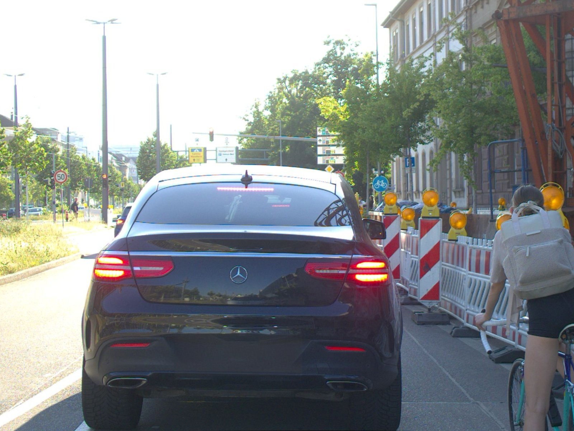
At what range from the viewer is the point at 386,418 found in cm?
752

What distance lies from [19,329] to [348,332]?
7.85 meters

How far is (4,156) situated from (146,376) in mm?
45424

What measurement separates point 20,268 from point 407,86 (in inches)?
877

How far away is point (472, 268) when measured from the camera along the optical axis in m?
15.1

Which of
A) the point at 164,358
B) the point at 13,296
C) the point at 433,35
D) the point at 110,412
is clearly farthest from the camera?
the point at 433,35

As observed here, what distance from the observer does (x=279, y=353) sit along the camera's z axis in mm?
6949

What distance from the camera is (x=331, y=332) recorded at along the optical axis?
22.9 feet

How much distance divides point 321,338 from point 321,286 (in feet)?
0.98

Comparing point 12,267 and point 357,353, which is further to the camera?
point 12,267

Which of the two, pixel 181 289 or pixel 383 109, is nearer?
pixel 181 289

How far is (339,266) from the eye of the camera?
710 cm

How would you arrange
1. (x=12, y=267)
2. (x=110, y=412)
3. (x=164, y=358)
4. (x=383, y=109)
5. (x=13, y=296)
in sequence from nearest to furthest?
(x=164, y=358)
(x=110, y=412)
(x=13, y=296)
(x=12, y=267)
(x=383, y=109)

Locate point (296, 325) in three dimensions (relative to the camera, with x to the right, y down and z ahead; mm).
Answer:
(52, 623, 7005)

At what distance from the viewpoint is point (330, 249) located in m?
7.08

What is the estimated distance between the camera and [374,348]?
701 centimetres

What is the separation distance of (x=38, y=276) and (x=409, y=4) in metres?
46.7

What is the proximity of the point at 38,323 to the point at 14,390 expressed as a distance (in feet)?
17.1

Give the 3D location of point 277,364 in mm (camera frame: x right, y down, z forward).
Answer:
(-57, 845, 7044)

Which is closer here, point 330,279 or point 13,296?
point 330,279

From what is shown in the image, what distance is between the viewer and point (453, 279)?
50.9ft

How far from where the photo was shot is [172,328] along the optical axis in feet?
22.9

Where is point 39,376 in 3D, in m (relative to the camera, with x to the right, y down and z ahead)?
(-2.09, 1.35, 10.40)
